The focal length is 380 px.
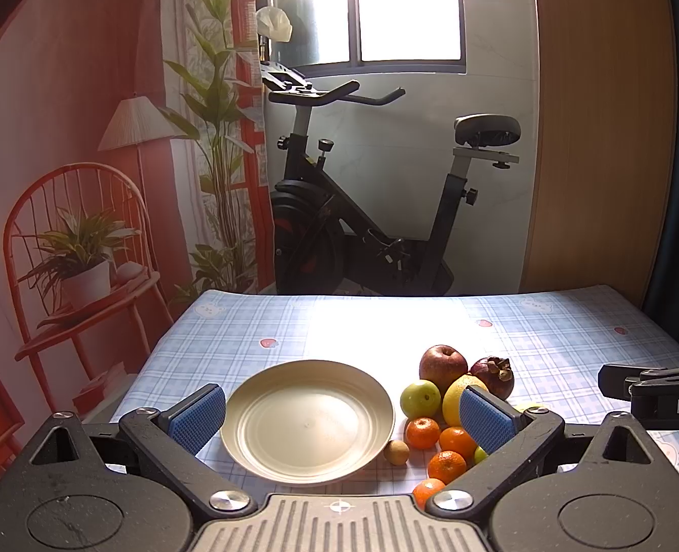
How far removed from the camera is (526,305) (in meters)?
0.641

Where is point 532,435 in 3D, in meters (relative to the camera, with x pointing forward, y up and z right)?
(0.080, -0.039, 0.048)

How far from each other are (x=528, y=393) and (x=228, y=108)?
1082 mm

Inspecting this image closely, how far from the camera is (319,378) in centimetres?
47.5

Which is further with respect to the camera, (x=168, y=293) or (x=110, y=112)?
(x=168, y=293)

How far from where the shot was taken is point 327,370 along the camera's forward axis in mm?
475

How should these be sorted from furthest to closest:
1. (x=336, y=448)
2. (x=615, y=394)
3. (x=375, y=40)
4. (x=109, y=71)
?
(x=375, y=40)
(x=109, y=71)
(x=336, y=448)
(x=615, y=394)

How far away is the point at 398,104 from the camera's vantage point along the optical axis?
1341mm

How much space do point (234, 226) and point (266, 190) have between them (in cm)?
18.7

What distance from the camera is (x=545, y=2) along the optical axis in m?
0.536

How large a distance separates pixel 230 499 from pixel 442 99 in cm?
144.5

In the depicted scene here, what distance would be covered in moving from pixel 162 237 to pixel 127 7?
639 millimetres

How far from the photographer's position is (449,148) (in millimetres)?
1339

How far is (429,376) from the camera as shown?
0.427 m

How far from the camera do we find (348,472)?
1.057 ft

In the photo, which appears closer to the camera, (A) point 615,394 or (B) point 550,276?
(A) point 615,394

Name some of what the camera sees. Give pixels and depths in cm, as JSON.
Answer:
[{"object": "fruit", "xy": [443, 361], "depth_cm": 42.5}, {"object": "cream plate", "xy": [313, 422], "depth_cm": 41.2}]

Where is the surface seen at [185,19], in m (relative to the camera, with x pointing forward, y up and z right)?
(0.821, 0.723, -0.425)
